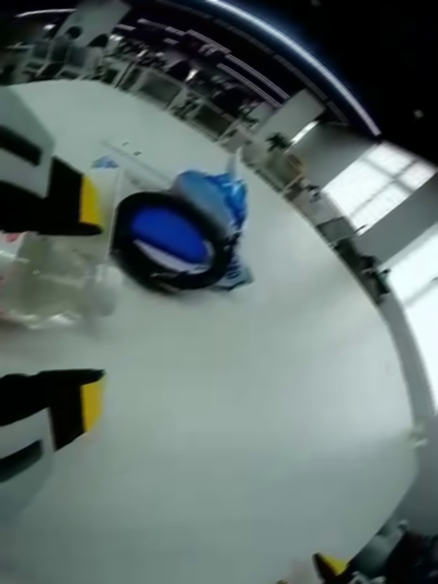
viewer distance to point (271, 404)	223 mm
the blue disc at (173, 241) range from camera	244 mm
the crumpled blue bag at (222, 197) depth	281 mm
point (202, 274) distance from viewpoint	234 mm
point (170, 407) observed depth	156 mm
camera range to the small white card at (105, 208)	130 mm
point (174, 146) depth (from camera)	480 mm
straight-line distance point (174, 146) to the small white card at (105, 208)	464 mm
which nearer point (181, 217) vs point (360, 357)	Point (181, 217)
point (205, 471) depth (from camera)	139 mm
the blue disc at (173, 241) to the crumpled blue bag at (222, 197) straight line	93 mm
